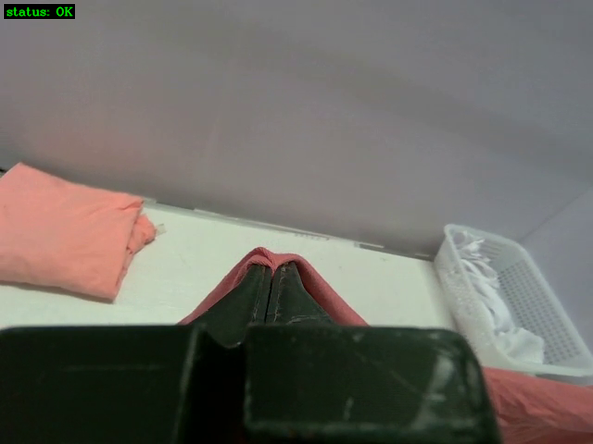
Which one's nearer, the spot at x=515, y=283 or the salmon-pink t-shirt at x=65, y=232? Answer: salmon-pink t-shirt at x=65, y=232
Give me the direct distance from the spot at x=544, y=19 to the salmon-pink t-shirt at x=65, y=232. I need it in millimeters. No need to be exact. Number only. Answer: 793
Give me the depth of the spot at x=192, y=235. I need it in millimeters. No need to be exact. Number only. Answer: 701
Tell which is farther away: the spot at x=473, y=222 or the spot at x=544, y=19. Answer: spot at x=473, y=222
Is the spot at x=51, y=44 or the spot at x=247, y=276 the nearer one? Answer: spot at x=247, y=276
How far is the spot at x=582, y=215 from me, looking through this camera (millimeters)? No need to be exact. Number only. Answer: 814
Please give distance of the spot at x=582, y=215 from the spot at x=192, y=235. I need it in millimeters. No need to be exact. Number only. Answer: 858
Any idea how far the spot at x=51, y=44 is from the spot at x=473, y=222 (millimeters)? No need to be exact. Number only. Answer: 899
